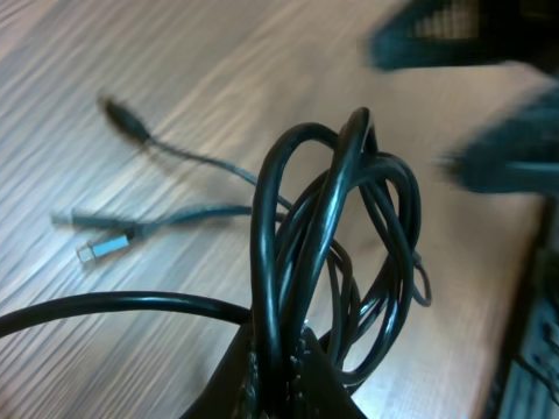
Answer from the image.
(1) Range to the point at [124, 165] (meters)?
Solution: About 0.269 m from the camera.
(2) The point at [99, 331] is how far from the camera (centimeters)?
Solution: It's 23.8 cm away.
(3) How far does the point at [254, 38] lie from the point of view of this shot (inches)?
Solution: Approximately 13.4 in.
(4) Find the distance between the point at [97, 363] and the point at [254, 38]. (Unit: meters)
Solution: About 0.285 m apart.
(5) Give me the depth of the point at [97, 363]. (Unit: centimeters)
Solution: Approximately 23.3 cm.
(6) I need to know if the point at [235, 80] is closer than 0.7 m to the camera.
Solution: Yep.
